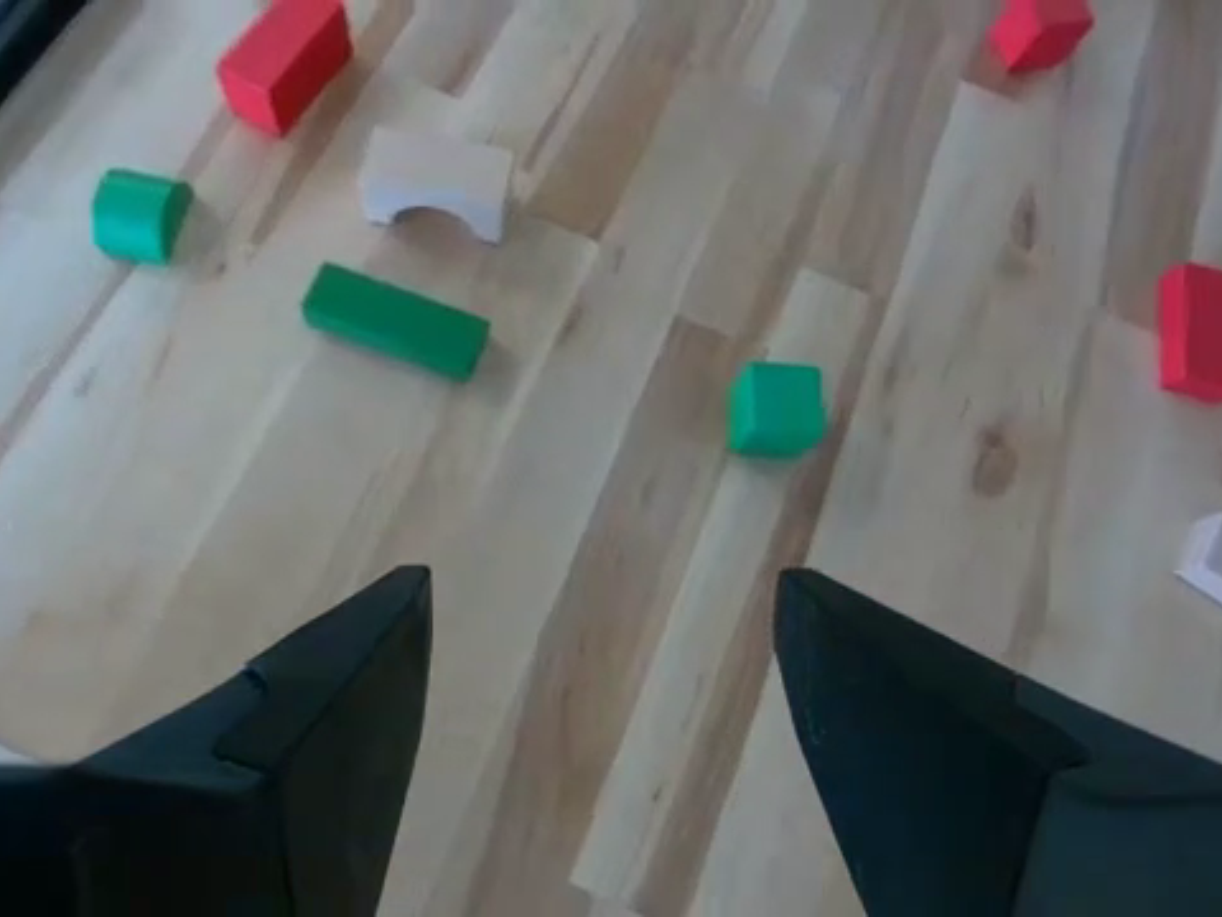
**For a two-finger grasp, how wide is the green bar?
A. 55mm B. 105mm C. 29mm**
C. 29mm

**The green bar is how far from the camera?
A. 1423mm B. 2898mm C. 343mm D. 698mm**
C. 343mm

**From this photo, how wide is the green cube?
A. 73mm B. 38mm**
B. 38mm

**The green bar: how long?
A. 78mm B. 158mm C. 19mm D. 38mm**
A. 78mm

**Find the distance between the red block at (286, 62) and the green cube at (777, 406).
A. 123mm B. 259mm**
B. 259mm

